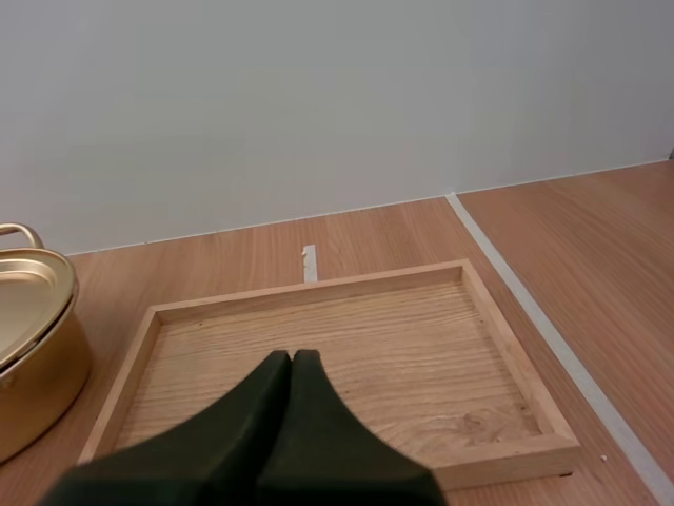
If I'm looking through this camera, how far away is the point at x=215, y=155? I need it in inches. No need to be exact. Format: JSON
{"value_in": 16}

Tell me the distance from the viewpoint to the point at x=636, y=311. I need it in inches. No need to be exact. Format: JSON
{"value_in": 12}

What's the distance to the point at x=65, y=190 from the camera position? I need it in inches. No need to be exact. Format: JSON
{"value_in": 16}

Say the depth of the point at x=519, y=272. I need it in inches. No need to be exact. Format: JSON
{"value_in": 14}

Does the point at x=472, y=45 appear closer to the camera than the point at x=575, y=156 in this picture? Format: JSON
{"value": true}

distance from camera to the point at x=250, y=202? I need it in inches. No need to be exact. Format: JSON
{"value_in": 18}

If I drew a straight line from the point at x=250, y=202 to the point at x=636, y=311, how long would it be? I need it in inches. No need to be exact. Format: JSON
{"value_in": 14}

